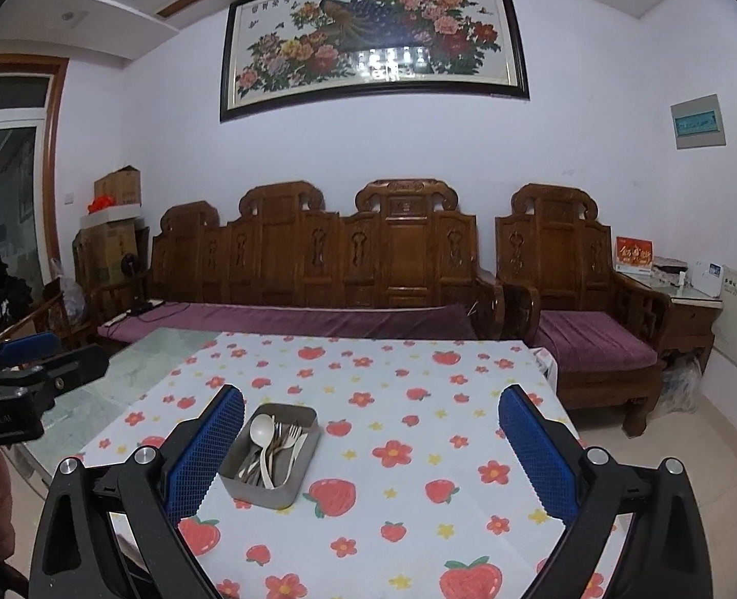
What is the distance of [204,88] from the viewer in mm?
1555

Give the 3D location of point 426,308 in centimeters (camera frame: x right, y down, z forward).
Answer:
(28.2, 4.6, 153.0)

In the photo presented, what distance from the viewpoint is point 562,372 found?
92.1cm

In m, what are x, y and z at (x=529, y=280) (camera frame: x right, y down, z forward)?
(0.824, -0.097, 1.466)

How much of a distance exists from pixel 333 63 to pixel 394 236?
1.06 m

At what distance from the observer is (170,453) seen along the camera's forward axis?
0.228 feet

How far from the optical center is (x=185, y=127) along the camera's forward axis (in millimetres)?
1654

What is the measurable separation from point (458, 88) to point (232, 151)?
135.9cm

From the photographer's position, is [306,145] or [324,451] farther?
[306,145]

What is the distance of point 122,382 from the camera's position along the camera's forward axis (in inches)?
27.36

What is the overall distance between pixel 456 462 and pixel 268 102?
75.64 inches

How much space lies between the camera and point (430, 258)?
1545 mm

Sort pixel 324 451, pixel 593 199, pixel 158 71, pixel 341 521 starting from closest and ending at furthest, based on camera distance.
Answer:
pixel 341 521, pixel 324 451, pixel 593 199, pixel 158 71

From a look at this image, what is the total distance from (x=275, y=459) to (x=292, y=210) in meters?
1.42

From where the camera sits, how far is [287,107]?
1.53 m

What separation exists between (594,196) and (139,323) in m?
2.63

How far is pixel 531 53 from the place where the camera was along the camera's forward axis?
1189 millimetres

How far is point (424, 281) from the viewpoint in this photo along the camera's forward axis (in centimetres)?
155.3

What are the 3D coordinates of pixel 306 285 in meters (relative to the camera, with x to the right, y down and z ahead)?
(-0.332, -0.072, 1.662)

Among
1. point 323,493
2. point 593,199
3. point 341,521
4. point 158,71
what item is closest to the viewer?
point 341,521

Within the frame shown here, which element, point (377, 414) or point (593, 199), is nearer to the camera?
point (377, 414)

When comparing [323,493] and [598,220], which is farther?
[598,220]

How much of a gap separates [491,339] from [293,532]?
871mm
